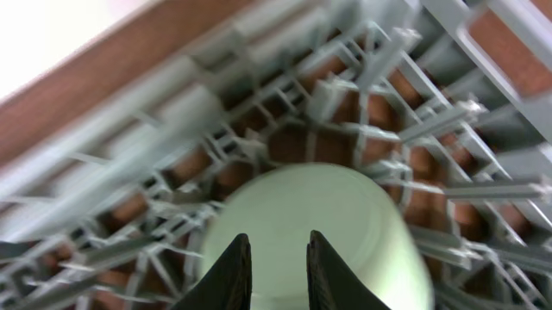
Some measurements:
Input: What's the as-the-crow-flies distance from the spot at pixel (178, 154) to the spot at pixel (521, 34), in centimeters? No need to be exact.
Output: 24 cm
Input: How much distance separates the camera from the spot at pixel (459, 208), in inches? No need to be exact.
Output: 9 in
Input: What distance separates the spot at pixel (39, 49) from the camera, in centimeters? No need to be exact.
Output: 23 cm
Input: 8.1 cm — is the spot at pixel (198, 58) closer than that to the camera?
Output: nope
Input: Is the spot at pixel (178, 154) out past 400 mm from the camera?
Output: nope
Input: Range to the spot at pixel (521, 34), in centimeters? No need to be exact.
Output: 16 cm
